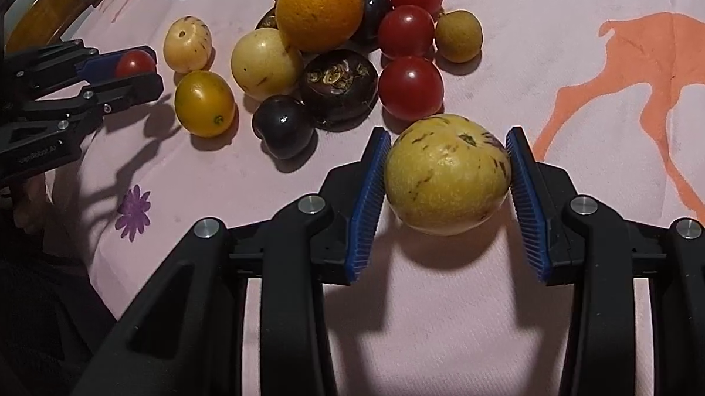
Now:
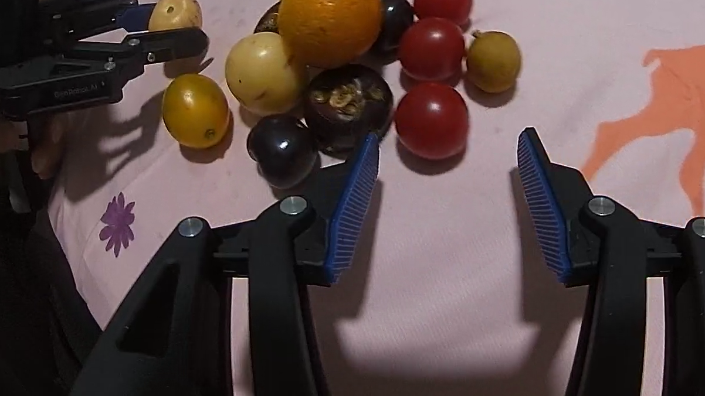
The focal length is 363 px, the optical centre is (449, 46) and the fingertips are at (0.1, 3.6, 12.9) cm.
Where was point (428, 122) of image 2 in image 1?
[407, 89]
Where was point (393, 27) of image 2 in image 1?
[374, 18]
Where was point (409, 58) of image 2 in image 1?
[386, 39]
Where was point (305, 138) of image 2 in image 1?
[303, 115]
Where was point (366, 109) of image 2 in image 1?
[354, 84]
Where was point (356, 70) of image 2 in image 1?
[344, 54]
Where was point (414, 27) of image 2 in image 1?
[390, 14]
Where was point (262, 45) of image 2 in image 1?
[262, 37]
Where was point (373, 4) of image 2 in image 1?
out of view
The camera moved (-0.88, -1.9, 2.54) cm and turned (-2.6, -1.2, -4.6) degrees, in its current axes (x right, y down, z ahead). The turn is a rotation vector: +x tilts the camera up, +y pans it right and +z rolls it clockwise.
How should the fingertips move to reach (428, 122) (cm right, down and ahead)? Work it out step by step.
In image 1: (407, 89)
Lens distortion: small
Without the rotation = (407, 89) rotated by (2.6, 1.2, 4.6) degrees = (412, 69)
Shift in y = 69 - 122 = -53 px
Pixels from centre = 69 - 46 = 23 px
Depth = (focal length · move down - pixels from centre · move ahead) / shift = (363 · (-1.9) - 23 · 2.54) / (-53) = (-689.7 - 58.42) / (-53) = -748.12 / (-53) = 14.1 cm
Right of the camera = (x - centre x) · depth / focal length = (428 - 449) · 14.1 / 363 = -0.8 cm
Down from the camera = (y - centre y) · depth / focal length = (122 - 46) · 14.1 / 363 = 3.0 cm
From the fingertips = (right, down, depth) - fingertips = (-0.8, 3.0, 14.1) - (0.1, 3.6, 12.9) = (-0.9, -0.6, 1.2) cm
Is that point where the fingertips would close? maybe
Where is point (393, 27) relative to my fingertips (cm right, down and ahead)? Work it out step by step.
In image 1: (374, 18)
Lens distortion: small
Without the rotation = (374, 18) rotated by (2.6, 1.2, 4.6) degrees = (385, -4)
Shift in y = -4 - 27 = -31 px
Pixels from centre = -4 - 46 = -50 px
Depth = (focal length · move down - pixels from centre · move ahead) / shift = (363 · (-1.9) - (-50) · 2.54) / (-31) = (-689.7 - (-127)) / (-31) = -562.7 / (-31) = 18.2 cm
Right of the camera = (x - centre x) · depth / focal length = (393 - 449) · 18.2 / 363 = -2.8 cm
Down from the camera = (y - centre y) · depth / focal length = (27 - 46) · 18.2 / 363 = -1.0 cm
From the fingertips = (right, down, depth) - fingertips = (-2.8, -1.0, 18.2) - (0.1, 3.6, 12.9) = (-2.9, -4.6, 5.3) cm
Is that point where the fingertips would close? no
